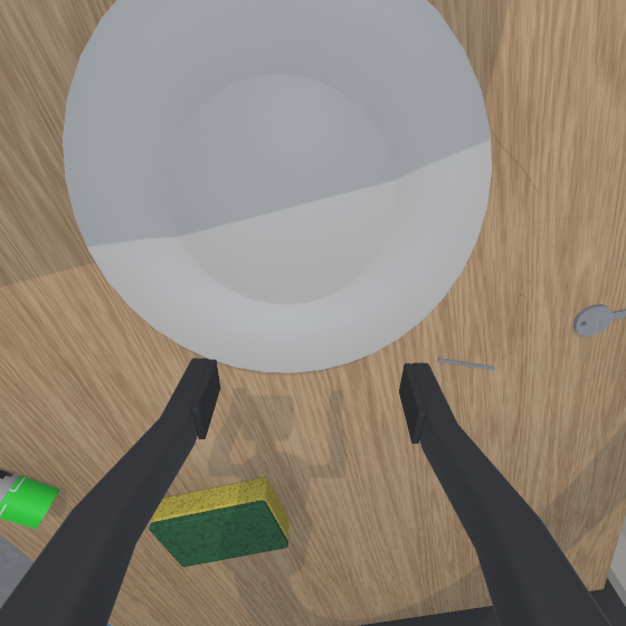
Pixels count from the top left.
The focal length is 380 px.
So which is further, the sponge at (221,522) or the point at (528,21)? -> The sponge at (221,522)
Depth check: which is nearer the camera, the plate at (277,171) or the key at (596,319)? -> The plate
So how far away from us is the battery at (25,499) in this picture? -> 31.8 centimeters
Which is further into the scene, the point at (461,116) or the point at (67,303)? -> The point at (67,303)
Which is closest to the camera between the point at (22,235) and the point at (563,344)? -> The point at (22,235)
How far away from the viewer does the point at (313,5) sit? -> 16.7 centimeters
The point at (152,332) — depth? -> 26.6 centimeters
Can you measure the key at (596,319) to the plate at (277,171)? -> 23.9 centimeters
